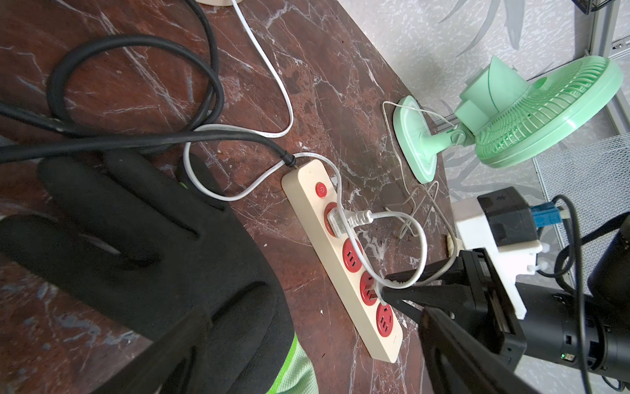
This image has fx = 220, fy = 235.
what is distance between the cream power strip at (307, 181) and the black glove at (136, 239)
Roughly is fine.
144 mm
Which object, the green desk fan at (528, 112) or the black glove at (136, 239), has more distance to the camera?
The green desk fan
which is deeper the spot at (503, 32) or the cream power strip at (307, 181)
The spot at (503, 32)
